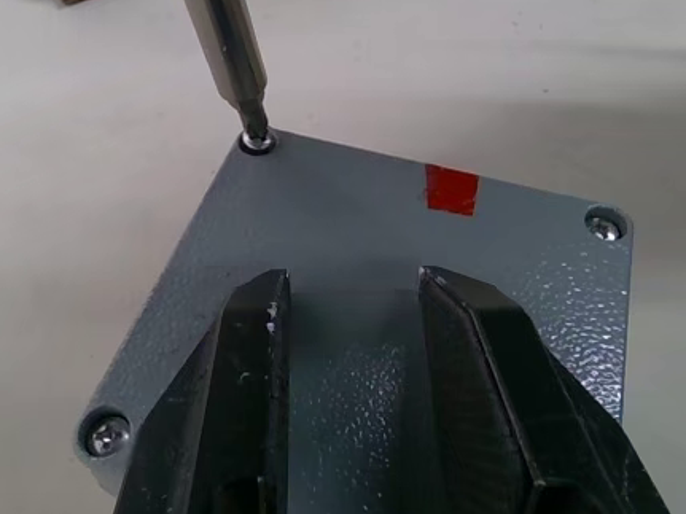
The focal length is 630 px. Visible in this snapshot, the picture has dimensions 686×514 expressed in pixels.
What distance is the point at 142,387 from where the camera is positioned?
9.5cm

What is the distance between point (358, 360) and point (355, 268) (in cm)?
1.7

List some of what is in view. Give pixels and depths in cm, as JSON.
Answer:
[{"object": "grey lid", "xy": [343, 217], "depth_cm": 11.3}]

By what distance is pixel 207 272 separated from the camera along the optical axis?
10.7 centimetres

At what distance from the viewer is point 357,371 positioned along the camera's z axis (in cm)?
9.7

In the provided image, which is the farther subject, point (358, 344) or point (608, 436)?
point (358, 344)

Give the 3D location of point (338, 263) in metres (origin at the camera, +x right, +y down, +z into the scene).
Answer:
(-0.001, 0.001, 0.108)

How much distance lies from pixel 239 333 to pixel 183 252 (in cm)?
3.7

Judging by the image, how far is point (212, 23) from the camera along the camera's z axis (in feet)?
0.304

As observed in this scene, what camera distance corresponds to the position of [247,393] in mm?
67

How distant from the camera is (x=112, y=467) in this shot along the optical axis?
0.285 ft

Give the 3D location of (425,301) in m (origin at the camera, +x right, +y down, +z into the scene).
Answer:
(0.013, 0.007, 0.100)

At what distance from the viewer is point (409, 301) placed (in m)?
0.104

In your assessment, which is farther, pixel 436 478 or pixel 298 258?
pixel 298 258

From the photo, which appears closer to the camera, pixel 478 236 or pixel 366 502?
pixel 366 502

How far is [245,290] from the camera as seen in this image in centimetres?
9.0

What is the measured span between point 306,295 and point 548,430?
4.9 centimetres

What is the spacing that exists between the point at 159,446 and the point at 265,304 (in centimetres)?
2.5
